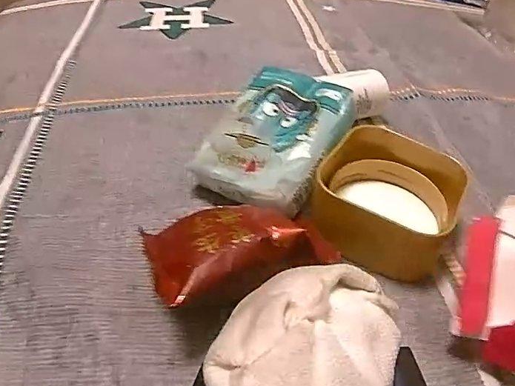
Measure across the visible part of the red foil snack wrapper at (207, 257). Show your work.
Physical size ≈ 5.7 cm
Edges: (151, 278), (302, 223)
Size in pixels = √((302 − 151)² + (278 − 223)²) = 161 px
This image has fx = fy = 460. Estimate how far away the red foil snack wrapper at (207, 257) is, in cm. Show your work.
Distance from the camera = focal length × physical size ÷ size in pixels = 460 × 5.7 ÷ 161 = 16.3 cm
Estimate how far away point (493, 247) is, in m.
0.16
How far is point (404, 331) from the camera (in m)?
0.18
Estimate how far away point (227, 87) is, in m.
0.29
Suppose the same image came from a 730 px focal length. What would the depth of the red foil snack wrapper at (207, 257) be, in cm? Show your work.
Distance from the camera = focal length × physical size ÷ size in pixels = 730 × 5.7 ÷ 161 = 25.8 cm
